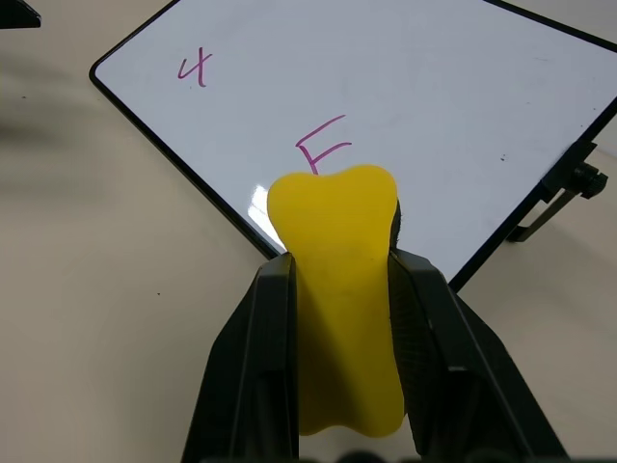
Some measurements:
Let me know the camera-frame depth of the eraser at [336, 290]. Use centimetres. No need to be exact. 9 cm
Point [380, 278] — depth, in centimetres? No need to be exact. 9 cm
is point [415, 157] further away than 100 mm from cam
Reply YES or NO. YES
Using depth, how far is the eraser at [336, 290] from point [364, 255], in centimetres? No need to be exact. 1 cm
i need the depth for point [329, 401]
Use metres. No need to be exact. 0.09 m
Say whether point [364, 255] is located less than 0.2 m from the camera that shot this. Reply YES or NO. YES
